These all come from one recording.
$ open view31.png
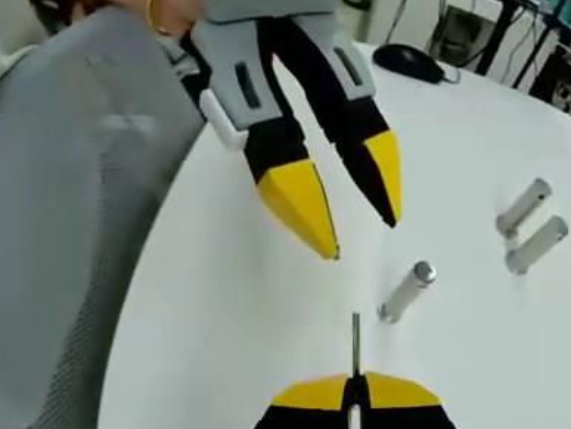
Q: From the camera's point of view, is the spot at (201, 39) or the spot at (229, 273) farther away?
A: spot at (229, 273)
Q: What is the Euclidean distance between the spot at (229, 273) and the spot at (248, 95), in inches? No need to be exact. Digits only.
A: 5
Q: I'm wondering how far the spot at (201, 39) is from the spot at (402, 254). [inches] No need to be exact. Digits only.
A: 8
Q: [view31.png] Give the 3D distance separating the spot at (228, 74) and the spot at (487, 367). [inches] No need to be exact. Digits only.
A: 10
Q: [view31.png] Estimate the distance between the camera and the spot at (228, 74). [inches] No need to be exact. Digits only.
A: 5
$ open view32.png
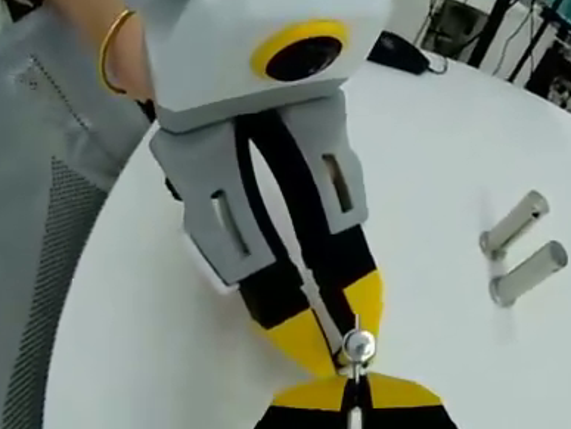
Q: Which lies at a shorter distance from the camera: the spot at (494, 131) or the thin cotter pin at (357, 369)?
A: thin cotter pin at (357, 369)
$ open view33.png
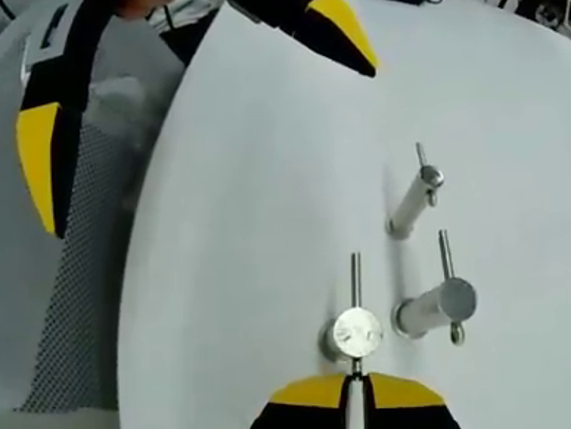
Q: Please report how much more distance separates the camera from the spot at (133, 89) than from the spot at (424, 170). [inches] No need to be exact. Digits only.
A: 4
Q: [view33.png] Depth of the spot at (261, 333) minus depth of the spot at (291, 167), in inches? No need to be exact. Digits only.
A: -2
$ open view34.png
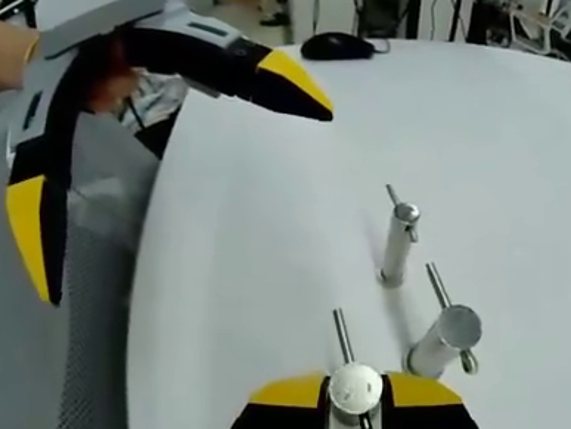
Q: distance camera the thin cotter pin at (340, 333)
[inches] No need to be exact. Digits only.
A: 7
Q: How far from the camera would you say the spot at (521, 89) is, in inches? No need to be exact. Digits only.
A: 14
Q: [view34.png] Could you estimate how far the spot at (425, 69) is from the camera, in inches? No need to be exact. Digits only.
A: 15
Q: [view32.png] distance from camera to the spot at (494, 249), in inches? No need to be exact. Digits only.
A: 8
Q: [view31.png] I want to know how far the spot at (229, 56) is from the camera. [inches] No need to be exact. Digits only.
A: 5
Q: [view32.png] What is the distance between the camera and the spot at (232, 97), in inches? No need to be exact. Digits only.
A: 4
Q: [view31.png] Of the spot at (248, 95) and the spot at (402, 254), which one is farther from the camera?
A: spot at (402, 254)
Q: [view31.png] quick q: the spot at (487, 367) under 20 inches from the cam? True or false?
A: true
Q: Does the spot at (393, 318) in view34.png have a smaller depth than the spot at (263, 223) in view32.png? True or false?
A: false
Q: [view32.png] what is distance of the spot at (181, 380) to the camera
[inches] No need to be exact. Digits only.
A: 6
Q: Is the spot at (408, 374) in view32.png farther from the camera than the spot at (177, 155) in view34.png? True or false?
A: false
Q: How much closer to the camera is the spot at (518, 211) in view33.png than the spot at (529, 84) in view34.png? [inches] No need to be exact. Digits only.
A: 6
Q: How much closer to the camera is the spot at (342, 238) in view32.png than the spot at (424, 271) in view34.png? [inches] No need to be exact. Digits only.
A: 2
